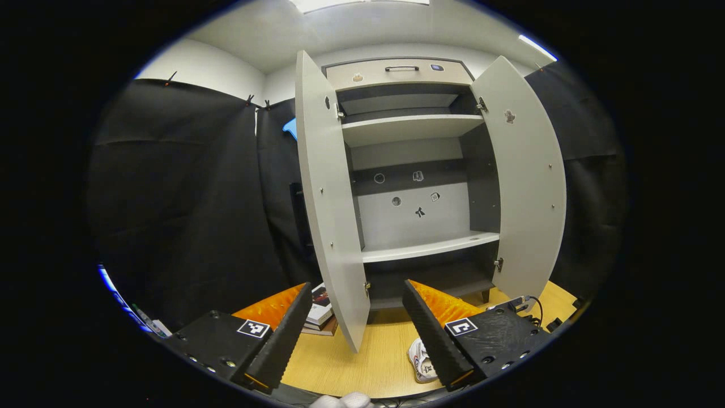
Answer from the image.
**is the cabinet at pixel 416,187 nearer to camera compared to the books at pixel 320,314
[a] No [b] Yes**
a

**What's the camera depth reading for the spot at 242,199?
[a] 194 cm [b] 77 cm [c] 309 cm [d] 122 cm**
b

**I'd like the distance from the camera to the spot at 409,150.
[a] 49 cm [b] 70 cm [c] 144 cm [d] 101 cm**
b

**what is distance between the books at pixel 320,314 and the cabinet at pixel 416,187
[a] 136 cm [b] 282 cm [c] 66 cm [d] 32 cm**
c

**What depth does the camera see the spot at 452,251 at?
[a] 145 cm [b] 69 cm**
b

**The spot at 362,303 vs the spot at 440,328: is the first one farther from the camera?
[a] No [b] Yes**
b

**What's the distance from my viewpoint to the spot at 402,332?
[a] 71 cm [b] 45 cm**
b

